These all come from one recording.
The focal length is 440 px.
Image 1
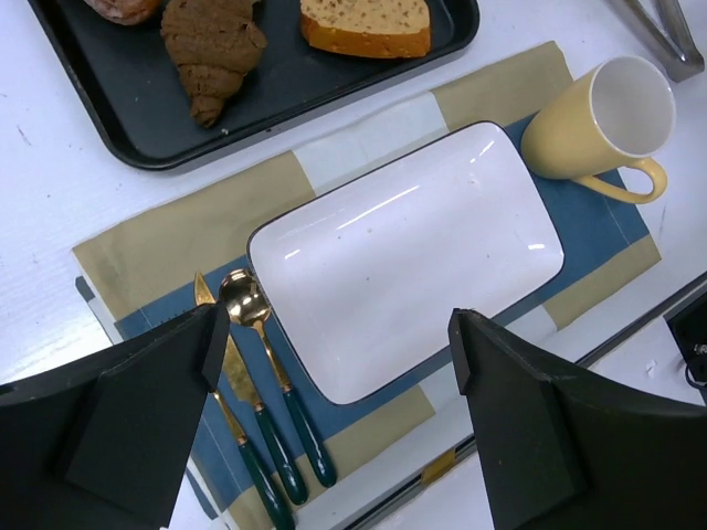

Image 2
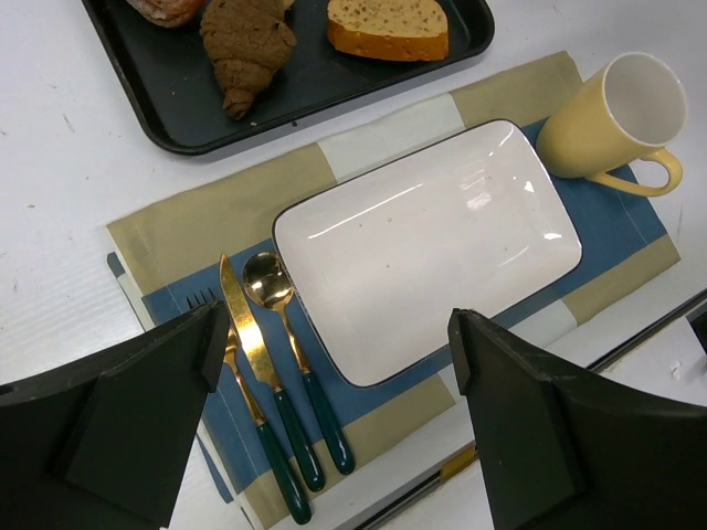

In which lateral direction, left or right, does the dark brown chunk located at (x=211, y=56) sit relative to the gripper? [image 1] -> left
